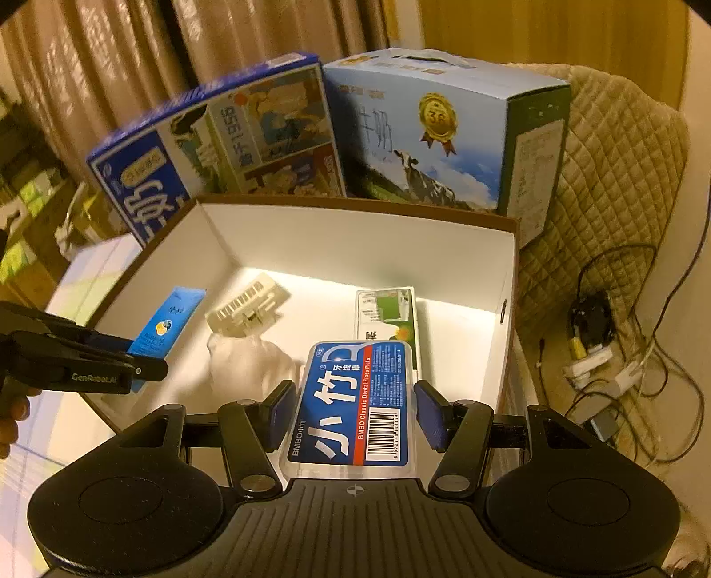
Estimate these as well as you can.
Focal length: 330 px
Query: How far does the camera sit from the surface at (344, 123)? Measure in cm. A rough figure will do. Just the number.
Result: 38
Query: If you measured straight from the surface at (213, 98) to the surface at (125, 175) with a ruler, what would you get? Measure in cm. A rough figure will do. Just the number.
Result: 13
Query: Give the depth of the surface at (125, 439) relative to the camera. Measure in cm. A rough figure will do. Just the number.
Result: 6
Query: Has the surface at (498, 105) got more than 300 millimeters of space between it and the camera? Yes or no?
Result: No
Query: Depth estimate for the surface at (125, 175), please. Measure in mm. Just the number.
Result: 286
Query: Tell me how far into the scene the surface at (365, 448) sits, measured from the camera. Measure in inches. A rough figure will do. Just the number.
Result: 4
